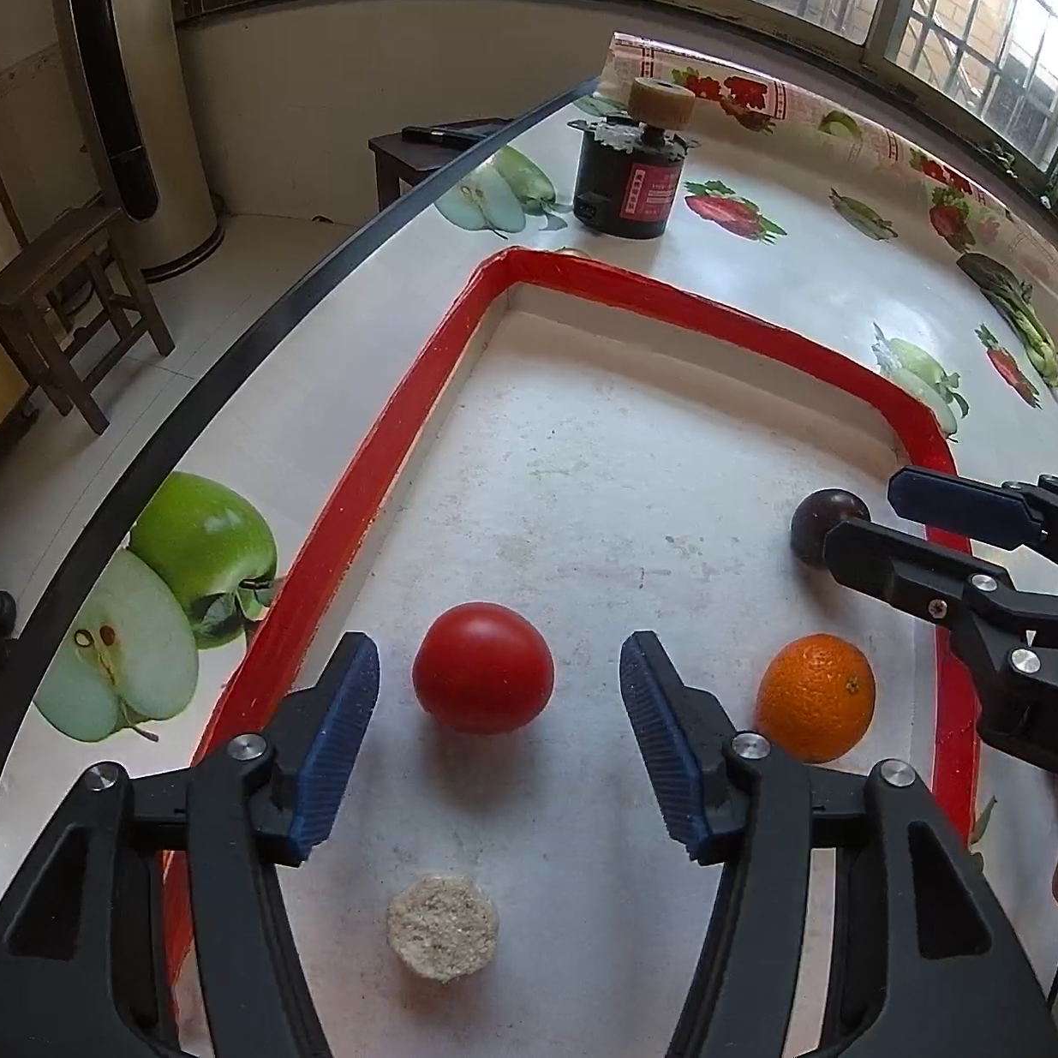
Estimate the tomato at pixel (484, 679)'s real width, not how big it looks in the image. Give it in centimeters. ~3.3 centimeters.
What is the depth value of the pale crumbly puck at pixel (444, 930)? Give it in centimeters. ~8.1 centimeters.
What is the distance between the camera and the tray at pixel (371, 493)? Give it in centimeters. ~14.3 centimeters.
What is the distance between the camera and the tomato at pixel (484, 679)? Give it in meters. ~0.112 meters.
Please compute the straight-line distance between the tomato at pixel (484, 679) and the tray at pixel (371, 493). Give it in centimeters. ~6.1 centimeters.
